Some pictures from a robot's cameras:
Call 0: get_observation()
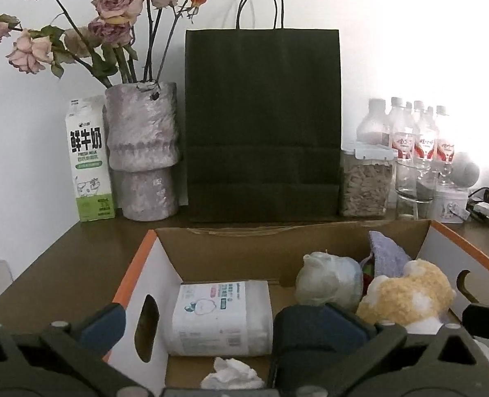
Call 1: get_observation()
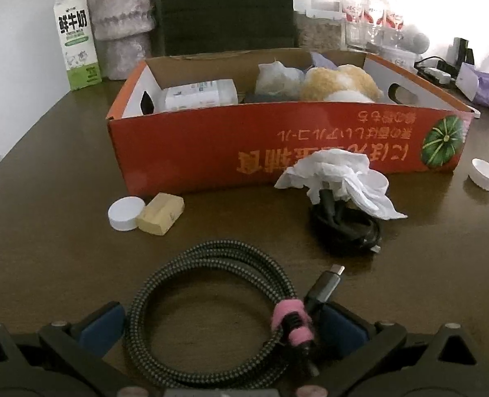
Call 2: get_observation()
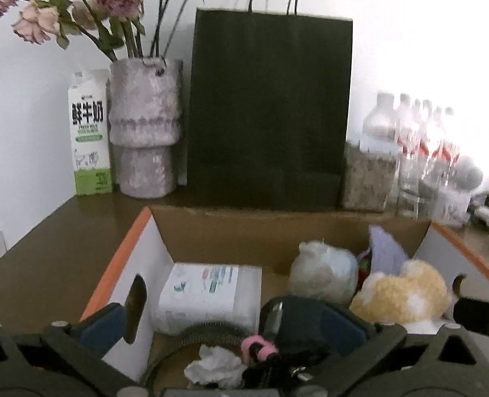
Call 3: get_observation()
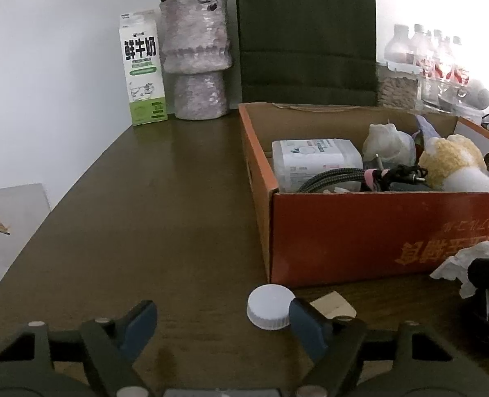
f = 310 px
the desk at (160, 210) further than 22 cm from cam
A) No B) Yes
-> B)
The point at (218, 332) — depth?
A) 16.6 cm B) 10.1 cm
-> A)
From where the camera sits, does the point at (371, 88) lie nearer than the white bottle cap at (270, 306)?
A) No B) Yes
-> A)
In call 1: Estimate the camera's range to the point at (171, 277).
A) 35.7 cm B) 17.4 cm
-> B)
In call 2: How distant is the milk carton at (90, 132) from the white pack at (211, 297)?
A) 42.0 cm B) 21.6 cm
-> A)
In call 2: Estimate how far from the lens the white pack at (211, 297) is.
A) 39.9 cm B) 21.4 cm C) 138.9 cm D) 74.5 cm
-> B)
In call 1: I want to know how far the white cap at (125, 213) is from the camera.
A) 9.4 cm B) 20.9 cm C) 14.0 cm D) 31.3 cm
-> B)
